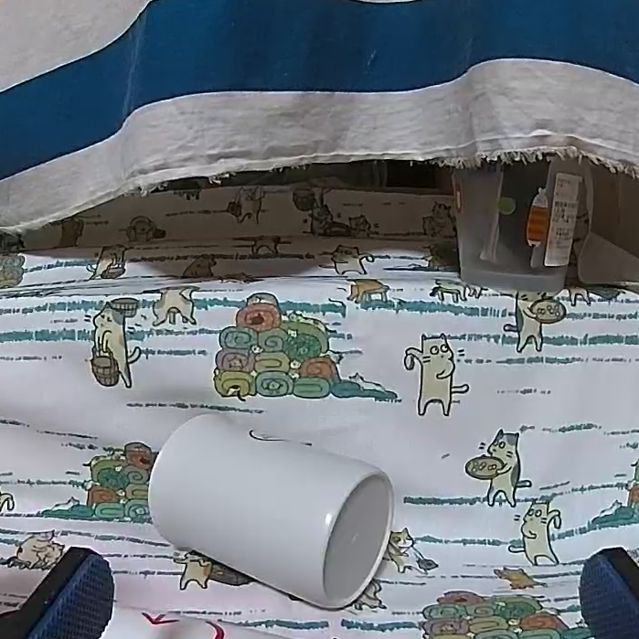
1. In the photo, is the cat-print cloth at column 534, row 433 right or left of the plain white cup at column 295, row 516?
right
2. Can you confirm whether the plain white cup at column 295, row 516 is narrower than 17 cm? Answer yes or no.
yes
